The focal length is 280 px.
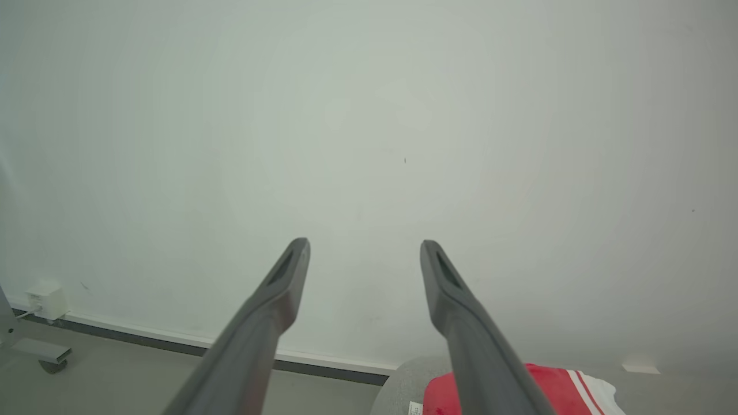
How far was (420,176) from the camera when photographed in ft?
1.735

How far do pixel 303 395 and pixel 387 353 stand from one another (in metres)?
0.252

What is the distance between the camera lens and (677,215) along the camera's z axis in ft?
1.560

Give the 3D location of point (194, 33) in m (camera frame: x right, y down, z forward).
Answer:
(-0.316, -0.357, 0.499)

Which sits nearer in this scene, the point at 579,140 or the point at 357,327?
the point at 579,140

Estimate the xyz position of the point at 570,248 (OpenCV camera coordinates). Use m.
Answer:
(0.385, 0.035, 0.529)

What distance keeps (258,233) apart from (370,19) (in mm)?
462

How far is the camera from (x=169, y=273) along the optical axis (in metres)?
0.709

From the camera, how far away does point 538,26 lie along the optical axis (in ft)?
1.373

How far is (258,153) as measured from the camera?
0.563 metres

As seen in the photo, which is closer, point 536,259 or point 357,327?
point 536,259

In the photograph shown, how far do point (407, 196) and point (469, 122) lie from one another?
0.166 meters

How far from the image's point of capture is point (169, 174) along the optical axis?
24.03 inches

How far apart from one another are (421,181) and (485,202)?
126 mm

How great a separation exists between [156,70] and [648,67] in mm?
857

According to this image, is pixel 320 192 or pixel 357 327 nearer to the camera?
pixel 320 192

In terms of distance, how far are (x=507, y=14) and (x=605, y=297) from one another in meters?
0.553

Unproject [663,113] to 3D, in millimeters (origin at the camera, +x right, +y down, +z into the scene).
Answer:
(475, -187, 428)

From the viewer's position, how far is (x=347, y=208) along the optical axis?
0.574 meters

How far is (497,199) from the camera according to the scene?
1.707 feet

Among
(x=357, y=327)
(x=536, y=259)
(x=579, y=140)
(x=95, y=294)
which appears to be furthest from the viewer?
(x=95, y=294)

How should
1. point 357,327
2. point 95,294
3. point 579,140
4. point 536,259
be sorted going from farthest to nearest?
1. point 95,294
2. point 357,327
3. point 536,259
4. point 579,140

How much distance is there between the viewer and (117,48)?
52.9cm
